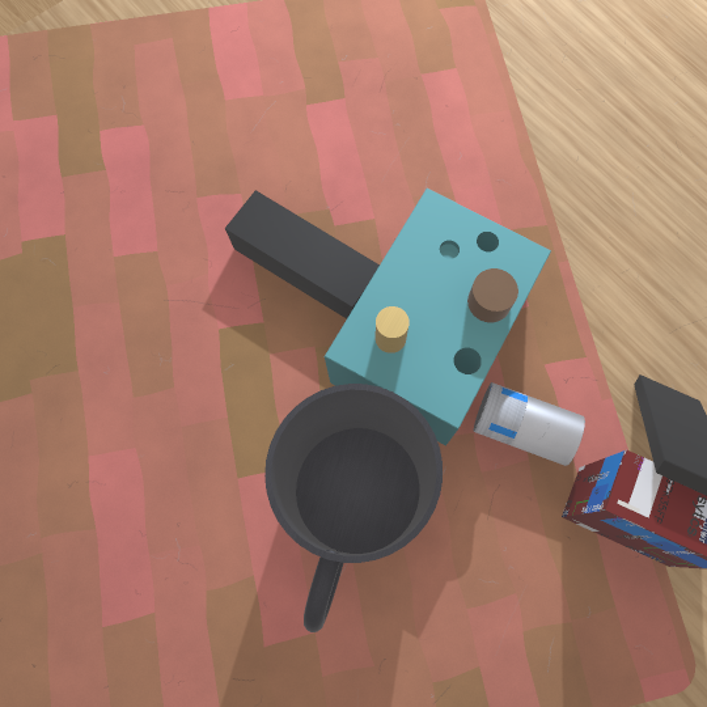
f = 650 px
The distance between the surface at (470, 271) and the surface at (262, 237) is 0.14 metres.
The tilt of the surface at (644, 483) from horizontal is 0 deg.
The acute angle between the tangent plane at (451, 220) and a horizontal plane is 0 deg.
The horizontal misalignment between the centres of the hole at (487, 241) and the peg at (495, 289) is 0.04 metres.
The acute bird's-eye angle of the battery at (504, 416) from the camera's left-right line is 21 deg.
